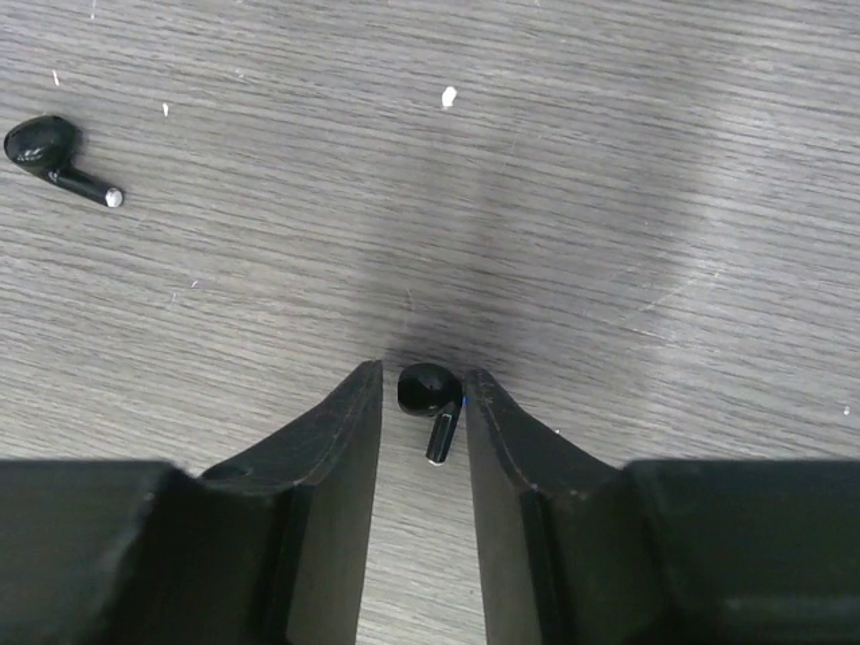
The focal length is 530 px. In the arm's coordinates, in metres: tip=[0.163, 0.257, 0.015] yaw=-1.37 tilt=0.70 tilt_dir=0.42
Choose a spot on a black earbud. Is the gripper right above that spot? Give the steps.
Black earbud: pixel (427, 389)
Where the gripper would land: (422, 385)
Error right in the picture ≈ 0.002 m
Error up in the picture ≈ 0.000 m
Picture right, in the arm's axes = (cos(yaw), sin(yaw)) = (cos(-1.37), sin(-1.37)) = (0.199, -0.980)
Picture up, in the arm's axes = (-sin(yaw), cos(yaw)) = (0.980, 0.199)
Move = error right × picture right + error up × picture up = 0.002 × (0.199, -0.980) + 0.000 × (0.980, 0.199) = (0.000, -0.002) m
Goal = tip + move = (0.163, 0.257) + (0.000, -0.002) = (0.163, 0.255) m
Length of the move = √(0.000² + (-0.002)²) = 0.002 m
Lined up (within 0.02 m)? 0.002 < 0.02, so yes
